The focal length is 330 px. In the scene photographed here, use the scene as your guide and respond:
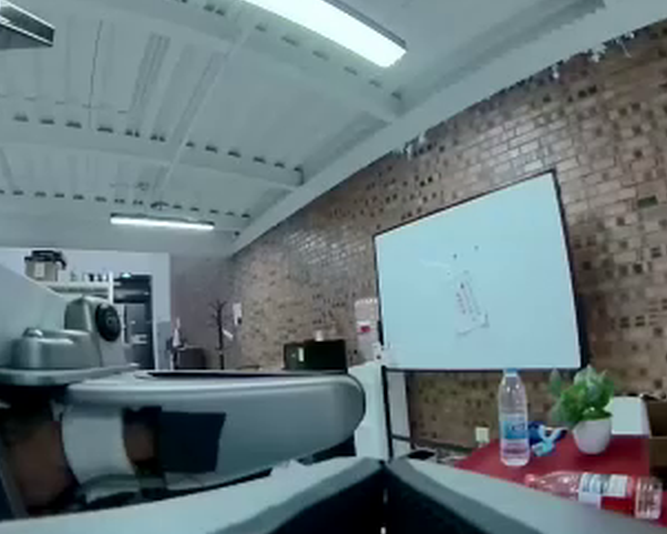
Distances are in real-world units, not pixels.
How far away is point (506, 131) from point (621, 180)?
0.767 metres

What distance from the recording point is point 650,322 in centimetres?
111.6

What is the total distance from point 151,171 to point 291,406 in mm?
4141

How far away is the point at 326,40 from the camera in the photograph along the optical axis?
6.782ft

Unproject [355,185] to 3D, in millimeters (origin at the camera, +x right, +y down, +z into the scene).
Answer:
(189, -740, 2981)

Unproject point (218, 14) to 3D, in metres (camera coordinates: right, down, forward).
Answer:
(-0.737, -1.528, 1.783)

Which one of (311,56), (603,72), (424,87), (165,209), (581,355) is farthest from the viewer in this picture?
(165,209)

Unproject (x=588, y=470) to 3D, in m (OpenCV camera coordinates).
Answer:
(0.520, 0.424, 0.498)

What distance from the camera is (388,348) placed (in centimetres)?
207.1

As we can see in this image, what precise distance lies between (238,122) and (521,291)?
2.690m

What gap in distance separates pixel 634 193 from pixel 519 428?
1396 millimetres

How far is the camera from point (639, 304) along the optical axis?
3.832 feet

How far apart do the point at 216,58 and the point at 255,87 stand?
405 millimetres

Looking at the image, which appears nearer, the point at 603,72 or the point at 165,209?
the point at 603,72

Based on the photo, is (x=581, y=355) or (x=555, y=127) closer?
(x=581, y=355)

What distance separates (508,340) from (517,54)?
1790 millimetres

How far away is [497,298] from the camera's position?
149.4cm

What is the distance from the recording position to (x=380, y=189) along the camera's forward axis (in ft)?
8.892

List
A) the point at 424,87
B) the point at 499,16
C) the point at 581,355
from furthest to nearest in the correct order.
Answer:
the point at 424,87 → the point at 499,16 → the point at 581,355

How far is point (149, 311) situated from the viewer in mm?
5331

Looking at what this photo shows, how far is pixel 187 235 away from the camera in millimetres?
4967

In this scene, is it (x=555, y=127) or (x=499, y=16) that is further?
(x=499, y=16)

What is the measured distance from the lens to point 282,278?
402.6cm
